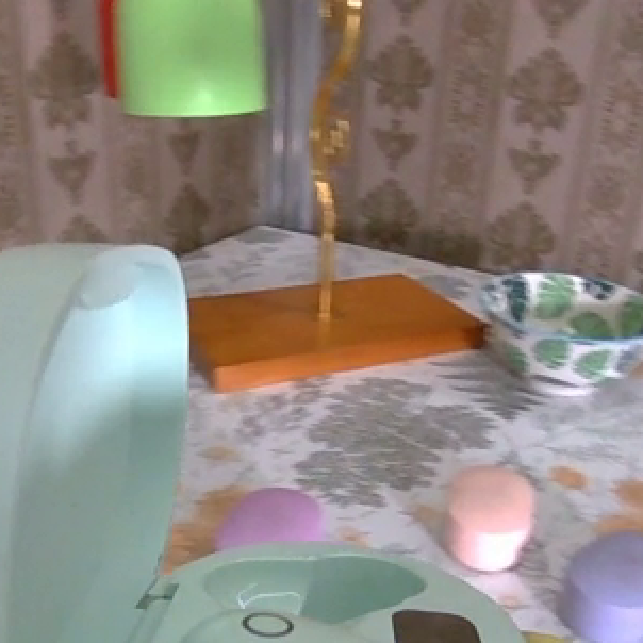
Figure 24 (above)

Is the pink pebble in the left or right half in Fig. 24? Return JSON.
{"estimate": "right"}
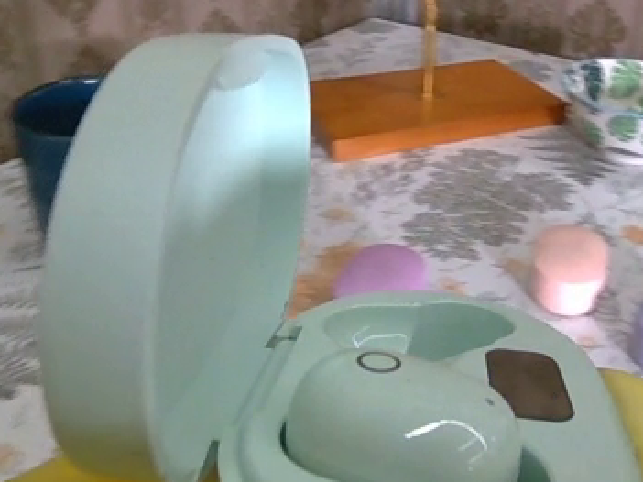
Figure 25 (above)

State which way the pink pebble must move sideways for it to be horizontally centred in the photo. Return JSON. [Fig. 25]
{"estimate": "left"}
